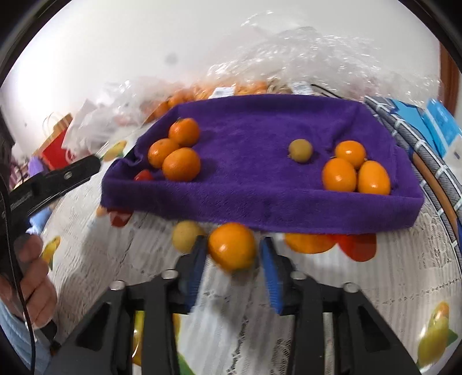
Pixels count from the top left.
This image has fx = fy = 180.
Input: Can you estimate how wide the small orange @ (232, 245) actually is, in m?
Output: 0.031
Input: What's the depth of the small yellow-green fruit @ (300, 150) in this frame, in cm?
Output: 16.8
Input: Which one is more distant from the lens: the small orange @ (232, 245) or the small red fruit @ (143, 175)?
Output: small red fruit
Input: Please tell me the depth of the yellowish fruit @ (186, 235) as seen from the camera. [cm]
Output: 12.5
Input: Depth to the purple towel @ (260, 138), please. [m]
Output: 0.220
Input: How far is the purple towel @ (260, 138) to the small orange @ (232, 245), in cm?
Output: 15.8
